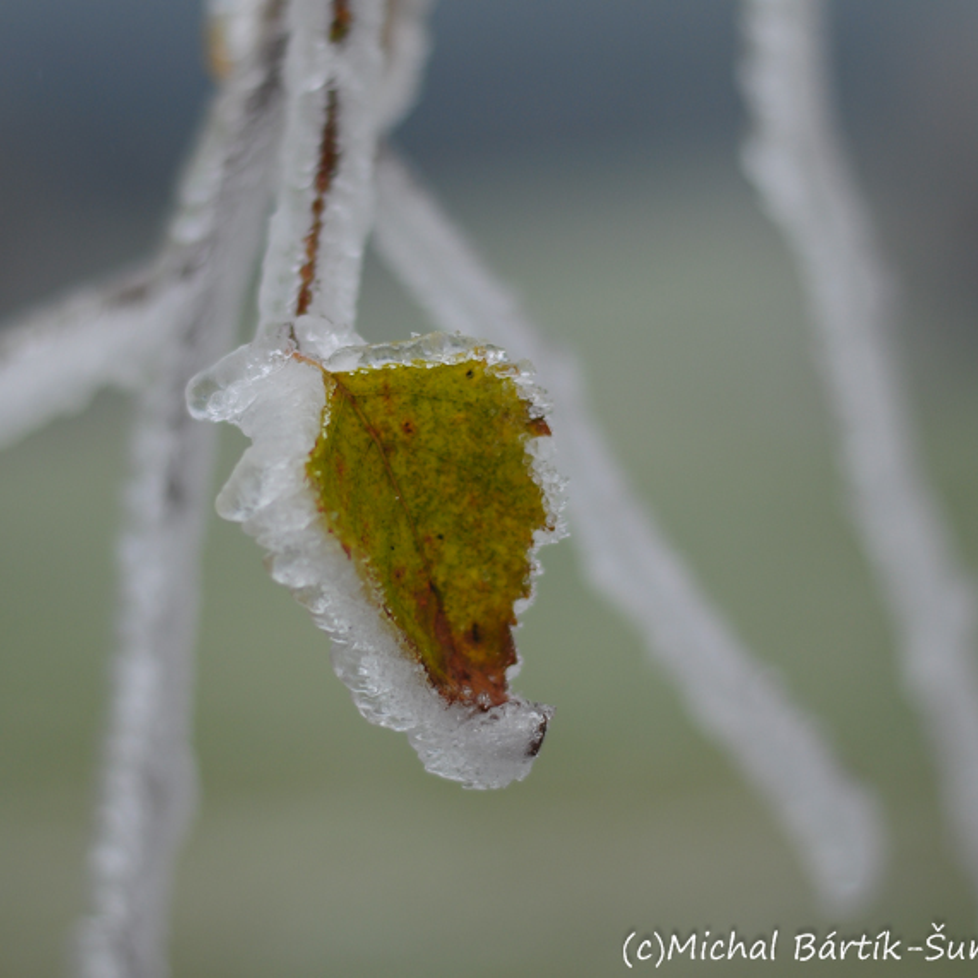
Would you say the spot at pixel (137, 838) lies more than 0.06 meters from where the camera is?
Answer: yes
